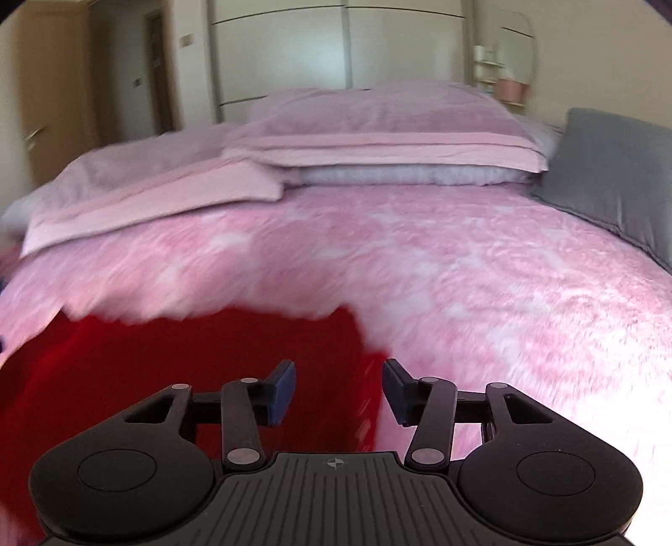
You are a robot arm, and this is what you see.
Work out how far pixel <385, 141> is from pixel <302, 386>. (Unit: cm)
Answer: ~58 cm
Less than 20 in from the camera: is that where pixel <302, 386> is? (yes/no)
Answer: yes
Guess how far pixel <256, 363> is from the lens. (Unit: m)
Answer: That's 0.24 m.
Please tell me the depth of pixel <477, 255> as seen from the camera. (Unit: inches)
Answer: Approximately 17 in.
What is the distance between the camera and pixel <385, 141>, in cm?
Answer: Its depth is about 62 cm.
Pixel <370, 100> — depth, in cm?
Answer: Its depth is about 68 cm.
